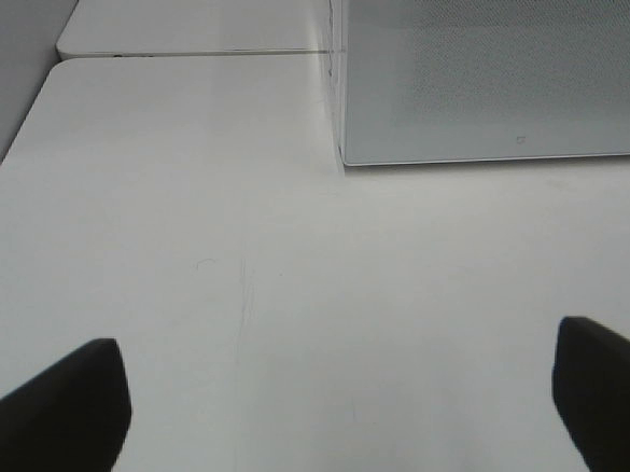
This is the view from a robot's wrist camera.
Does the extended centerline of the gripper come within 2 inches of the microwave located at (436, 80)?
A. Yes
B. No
B
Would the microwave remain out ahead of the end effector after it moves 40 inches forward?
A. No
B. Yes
A
